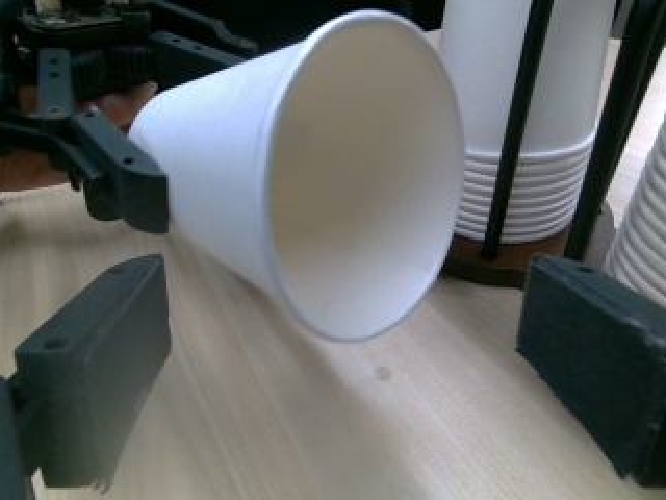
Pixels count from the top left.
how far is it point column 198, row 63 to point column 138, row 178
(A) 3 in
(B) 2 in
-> A
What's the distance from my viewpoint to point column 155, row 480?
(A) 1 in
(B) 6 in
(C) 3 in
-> B
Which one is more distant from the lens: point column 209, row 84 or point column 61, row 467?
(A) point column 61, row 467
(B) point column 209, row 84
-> B
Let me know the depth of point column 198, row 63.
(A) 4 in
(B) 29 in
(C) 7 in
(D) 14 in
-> C
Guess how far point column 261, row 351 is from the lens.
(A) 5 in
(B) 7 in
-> B
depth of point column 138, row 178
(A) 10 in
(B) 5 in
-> B
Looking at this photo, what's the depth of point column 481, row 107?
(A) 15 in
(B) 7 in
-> B
